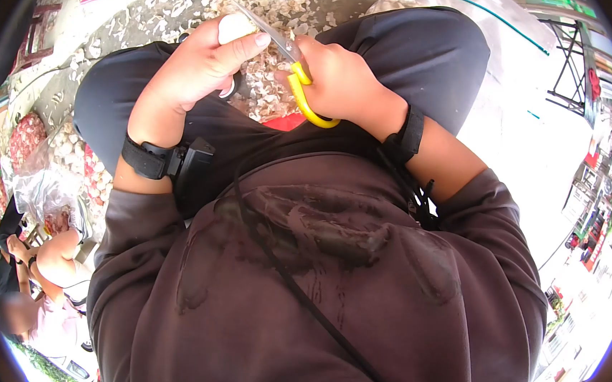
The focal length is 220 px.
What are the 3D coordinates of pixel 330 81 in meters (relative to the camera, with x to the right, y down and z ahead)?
(0.025, -0.114, 0.207)

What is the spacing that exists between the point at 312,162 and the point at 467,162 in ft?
0.627

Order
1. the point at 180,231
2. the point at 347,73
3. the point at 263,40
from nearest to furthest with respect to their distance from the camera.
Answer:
the point at 263,40 → the point at 347,73 → the point at 180,231

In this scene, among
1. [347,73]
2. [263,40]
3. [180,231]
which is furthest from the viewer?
[180,231]

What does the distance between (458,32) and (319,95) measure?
0.211 m

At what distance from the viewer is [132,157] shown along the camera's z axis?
0.539ft

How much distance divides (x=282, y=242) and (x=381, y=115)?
16.5 cm

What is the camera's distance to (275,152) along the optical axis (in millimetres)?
304

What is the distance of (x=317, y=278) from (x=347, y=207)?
0.259ft

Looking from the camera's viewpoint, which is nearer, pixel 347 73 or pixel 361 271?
pixel 361 271

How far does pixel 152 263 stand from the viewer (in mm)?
180

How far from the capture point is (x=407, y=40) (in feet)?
0.705

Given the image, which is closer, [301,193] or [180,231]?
[301,193]

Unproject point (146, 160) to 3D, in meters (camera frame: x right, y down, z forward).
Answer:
(-0.154, -0.029, 0.171)

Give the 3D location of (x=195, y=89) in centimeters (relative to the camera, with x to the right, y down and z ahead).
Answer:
(-9.9, -9.1, 16.4)

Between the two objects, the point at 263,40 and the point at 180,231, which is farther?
the point at 180,231

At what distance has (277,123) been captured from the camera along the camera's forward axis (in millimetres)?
598

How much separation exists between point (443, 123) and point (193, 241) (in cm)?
32.7

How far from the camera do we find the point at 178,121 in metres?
0.193

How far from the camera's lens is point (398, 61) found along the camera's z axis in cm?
23.0

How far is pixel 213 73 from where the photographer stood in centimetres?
16.1

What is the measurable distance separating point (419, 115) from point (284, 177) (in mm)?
172

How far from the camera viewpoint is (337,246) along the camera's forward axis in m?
0.164
